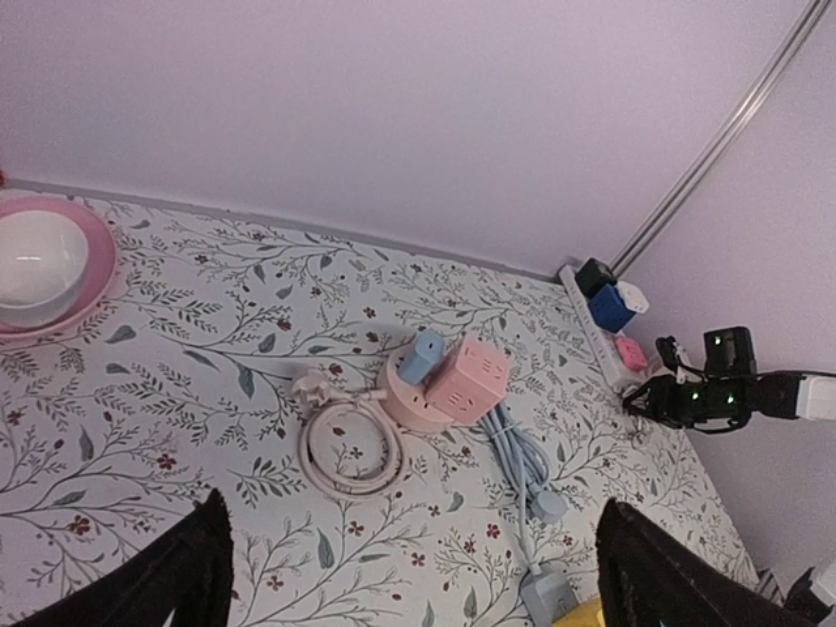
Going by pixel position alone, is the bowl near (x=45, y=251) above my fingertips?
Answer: yes
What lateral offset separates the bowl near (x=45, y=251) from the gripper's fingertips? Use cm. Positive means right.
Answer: -33.8
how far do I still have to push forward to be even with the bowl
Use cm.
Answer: 23.7
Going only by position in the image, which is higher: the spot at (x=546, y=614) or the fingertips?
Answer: the fingertips
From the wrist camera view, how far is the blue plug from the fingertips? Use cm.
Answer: 34.0
